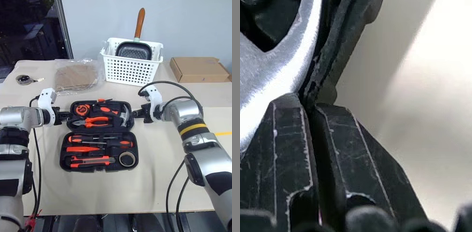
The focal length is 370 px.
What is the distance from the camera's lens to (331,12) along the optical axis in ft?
0.389

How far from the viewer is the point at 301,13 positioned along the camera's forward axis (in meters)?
0.113

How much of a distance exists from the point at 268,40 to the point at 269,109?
0.106 feet

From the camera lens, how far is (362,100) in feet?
0.411

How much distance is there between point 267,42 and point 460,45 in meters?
0.064

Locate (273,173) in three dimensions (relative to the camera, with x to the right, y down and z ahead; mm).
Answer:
(-16, 11, 69)

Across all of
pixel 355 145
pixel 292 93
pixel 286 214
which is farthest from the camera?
pixel 292 93

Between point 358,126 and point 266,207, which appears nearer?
point 266,207

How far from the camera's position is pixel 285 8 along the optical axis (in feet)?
0.405

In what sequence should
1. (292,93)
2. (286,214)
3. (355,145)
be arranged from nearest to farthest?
(286,214) → (355,145) → (292,93)

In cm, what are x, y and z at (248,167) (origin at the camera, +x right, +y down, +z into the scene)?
(-2.2, 1.1, 7.3)

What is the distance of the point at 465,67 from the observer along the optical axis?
128 millimetres

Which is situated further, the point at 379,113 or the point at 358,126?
the point at 379,113

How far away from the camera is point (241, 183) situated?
70 mm

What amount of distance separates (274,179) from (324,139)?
0.023 m

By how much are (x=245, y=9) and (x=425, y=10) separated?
62 millimetres

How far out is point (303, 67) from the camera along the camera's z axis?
0.363 feet

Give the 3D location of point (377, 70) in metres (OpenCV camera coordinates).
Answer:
(0.007, -0.015, 0.127)

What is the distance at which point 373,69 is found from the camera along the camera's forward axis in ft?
0.417

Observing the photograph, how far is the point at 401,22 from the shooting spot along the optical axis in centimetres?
13.1

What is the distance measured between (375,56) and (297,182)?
71 millimetres

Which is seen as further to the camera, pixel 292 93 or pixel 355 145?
pixel 292 93

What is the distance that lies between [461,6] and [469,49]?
16 millimetres
